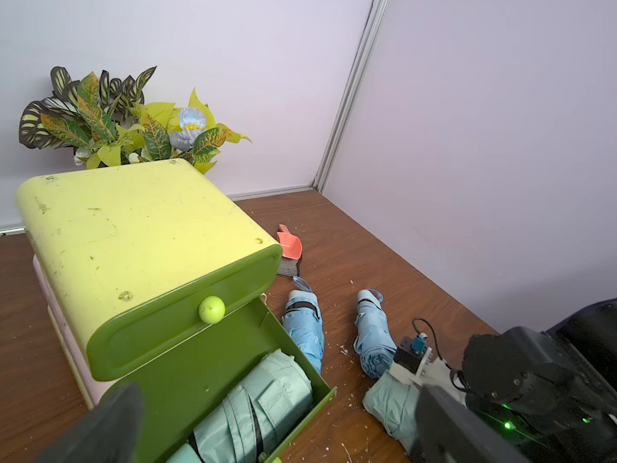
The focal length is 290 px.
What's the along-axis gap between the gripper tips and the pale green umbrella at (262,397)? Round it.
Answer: 13 centimeters
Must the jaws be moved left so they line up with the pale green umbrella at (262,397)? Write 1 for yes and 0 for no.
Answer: 1
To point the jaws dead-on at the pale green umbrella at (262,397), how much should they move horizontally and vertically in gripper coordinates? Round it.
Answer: left: 1 centimeter, then down: 19 centimeters
